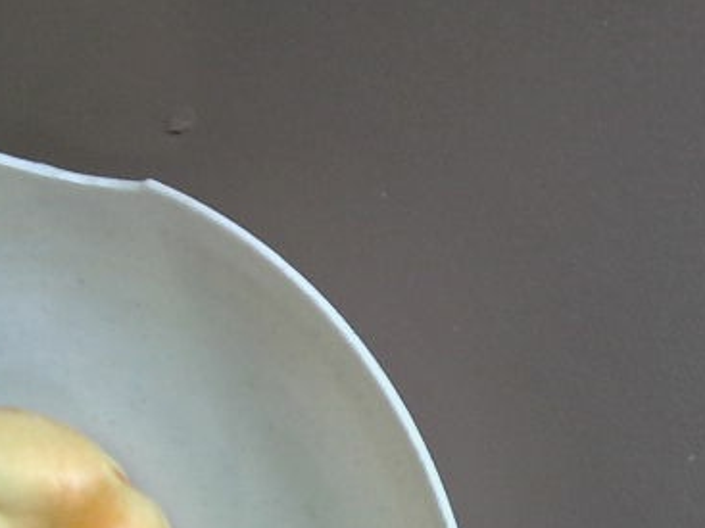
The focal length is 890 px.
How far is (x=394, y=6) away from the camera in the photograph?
0.615 feet

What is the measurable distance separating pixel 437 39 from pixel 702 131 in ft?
0.186

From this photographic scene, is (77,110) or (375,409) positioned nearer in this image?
(375,409)

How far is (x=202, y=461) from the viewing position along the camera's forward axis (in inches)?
7.30

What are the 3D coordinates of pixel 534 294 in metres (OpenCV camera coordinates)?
(0.037, 0.006, 0.177)

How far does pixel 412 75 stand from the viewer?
0.609 feet

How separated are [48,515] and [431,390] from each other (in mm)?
77

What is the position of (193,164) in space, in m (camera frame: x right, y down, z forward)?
(-0.034, -0.022, 0.196)

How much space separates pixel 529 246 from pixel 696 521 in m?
0.062

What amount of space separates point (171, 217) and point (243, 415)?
43 mm

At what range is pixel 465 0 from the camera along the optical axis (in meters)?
0.184

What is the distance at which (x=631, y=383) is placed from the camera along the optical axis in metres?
0.171

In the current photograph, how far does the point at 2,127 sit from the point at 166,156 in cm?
4.0

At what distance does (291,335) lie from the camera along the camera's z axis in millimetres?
178

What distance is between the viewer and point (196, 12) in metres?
0.198

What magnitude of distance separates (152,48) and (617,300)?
11.4 cm

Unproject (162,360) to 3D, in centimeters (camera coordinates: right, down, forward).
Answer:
(-4.0, 2.0, 18.8)

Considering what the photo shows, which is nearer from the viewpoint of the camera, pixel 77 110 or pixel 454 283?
pixel 454 283

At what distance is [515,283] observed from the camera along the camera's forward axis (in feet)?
0.583

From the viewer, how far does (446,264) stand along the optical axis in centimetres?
18.1
